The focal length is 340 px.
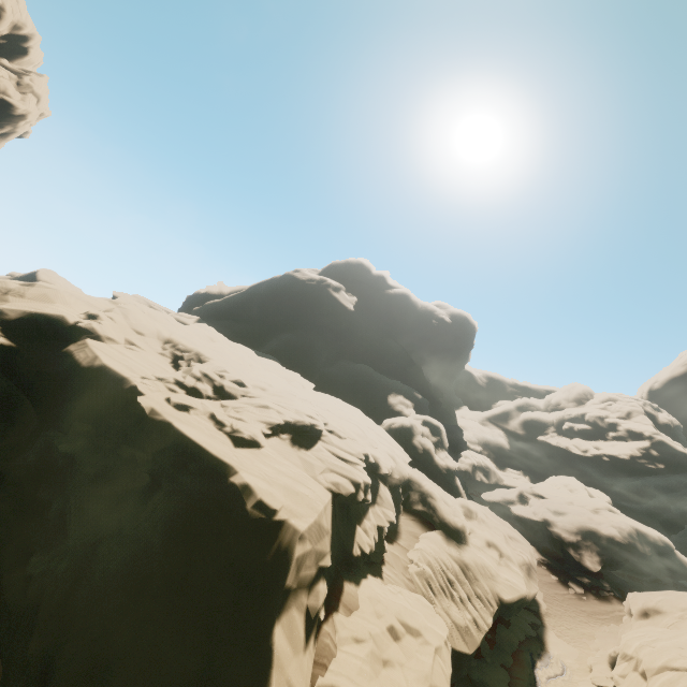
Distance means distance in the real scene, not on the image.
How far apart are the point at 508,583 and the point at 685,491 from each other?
206ft

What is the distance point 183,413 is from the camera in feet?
49.9

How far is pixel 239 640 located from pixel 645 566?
4347cm

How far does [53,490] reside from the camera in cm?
1320

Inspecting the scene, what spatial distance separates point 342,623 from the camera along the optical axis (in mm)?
13016

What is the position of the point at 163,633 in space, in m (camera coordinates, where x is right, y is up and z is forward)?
(-4.94, -7.98, 9.44)

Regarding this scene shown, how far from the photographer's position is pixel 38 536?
1259 cm

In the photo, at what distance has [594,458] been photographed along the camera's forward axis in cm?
5334

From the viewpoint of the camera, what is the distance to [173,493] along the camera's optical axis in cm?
1212

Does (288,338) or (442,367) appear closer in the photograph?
(288,338)

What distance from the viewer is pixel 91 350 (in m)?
15.9

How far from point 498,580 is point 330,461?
1519 centimetres

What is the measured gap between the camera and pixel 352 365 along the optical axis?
50.8 metres

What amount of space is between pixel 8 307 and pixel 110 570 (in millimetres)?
13335

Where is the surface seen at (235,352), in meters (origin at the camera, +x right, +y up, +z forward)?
(-8.51, -0.72, 27.09)

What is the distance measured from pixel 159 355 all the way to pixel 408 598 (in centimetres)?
1789

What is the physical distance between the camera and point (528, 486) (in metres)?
43.8

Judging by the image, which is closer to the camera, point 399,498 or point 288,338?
point 399,498

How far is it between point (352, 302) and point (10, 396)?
4633 centimetres

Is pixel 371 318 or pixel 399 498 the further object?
pixel 371 318

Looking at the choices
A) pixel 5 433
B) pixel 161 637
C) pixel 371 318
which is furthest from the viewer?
pixel 371 318

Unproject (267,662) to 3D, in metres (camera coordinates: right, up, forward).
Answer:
(-2.15, -9.09, 9.77)

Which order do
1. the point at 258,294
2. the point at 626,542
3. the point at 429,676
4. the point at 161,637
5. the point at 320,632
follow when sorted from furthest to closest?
the point at 258,294 > the point at 626,542 > the point at 429,676 > the point at 320,632 > the point at 161,637
